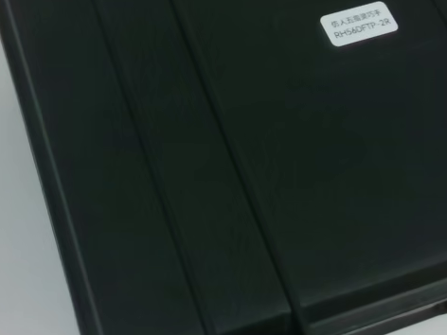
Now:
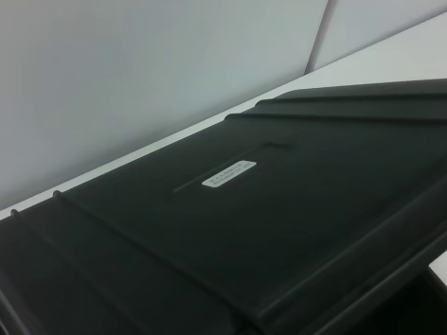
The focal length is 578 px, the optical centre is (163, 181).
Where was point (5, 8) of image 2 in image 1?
out of view
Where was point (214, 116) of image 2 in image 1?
out of view
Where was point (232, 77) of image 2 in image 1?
out of view
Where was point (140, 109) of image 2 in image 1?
out of view
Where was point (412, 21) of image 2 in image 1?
out of view
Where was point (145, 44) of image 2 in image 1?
out of view
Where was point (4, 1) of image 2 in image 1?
out of view
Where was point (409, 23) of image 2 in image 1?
out of view
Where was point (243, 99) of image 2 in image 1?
out of view
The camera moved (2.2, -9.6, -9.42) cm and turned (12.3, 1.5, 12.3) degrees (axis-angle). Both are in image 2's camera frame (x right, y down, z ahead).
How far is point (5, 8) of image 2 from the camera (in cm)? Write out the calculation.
In image 1: out of view, so can't triangulate
Estimated depth ~ 36.8 cm
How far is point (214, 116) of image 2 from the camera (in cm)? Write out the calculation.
In image 1: out of view, so can't triangulate
Estimated depth ~ 56.8 cm
